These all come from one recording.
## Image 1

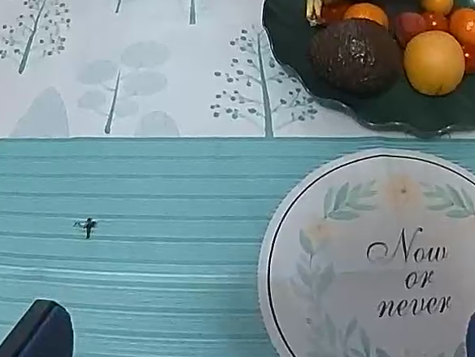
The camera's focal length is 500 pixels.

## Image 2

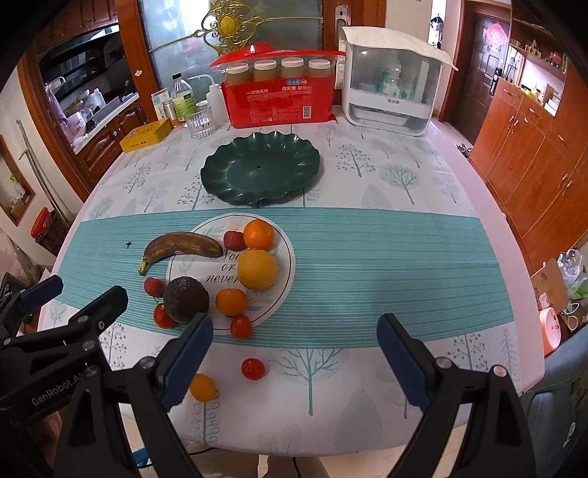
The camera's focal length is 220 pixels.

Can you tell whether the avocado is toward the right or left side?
left
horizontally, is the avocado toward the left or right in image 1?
right
